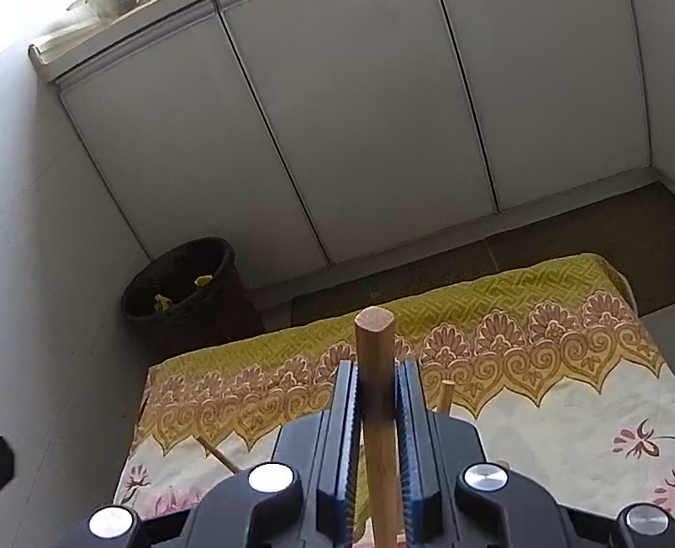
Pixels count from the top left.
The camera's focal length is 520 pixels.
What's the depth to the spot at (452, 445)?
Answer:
Approximately 91 mm
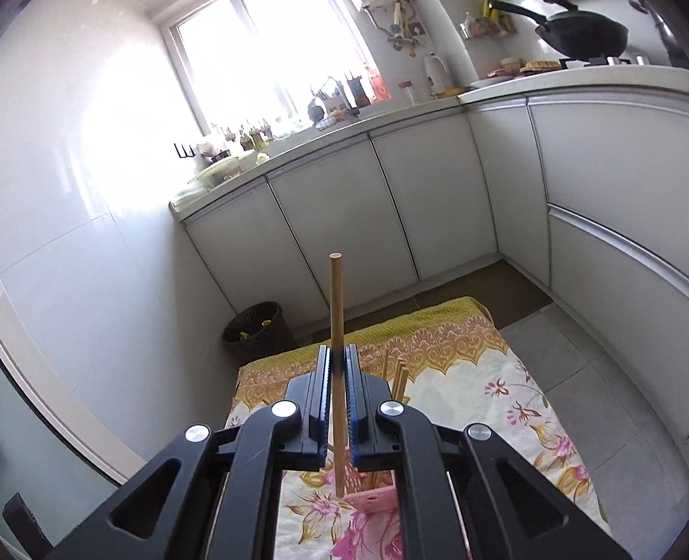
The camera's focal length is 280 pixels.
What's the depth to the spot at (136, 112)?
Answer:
Approximately 786 mm
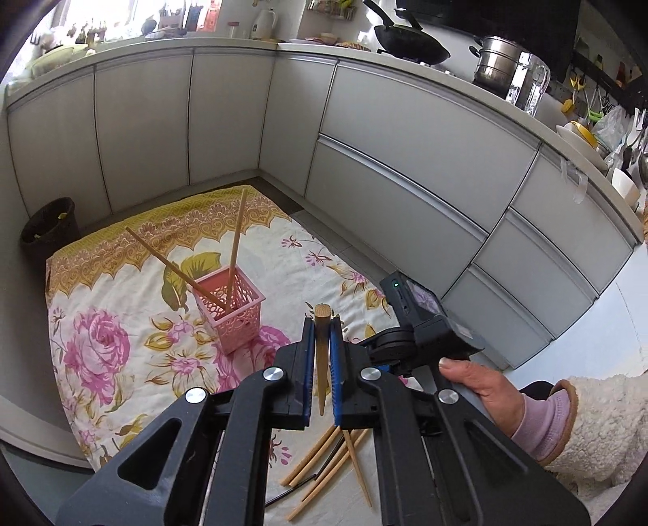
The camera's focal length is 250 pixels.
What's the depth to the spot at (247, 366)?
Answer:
Approximately 332 mm
